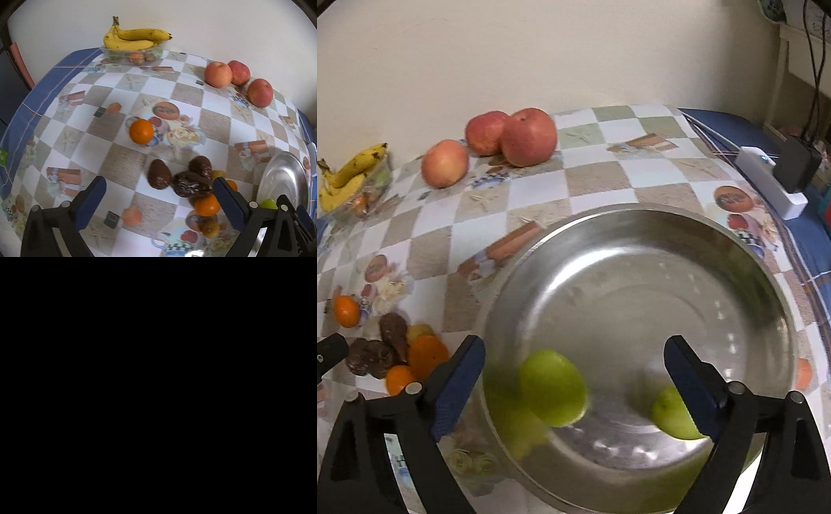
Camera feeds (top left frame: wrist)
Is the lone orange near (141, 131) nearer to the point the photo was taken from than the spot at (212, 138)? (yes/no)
yes

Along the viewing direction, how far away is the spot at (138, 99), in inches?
I'd say 10.3 inches.

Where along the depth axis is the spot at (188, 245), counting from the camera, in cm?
It's roughly 12.2 centimetres from the lens.

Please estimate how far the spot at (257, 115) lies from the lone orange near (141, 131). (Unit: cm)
Looks like 27.8 centimetres.

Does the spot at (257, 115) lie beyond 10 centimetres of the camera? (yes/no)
yes

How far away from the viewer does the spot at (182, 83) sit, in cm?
Its depth is about 28.8 centimetres.

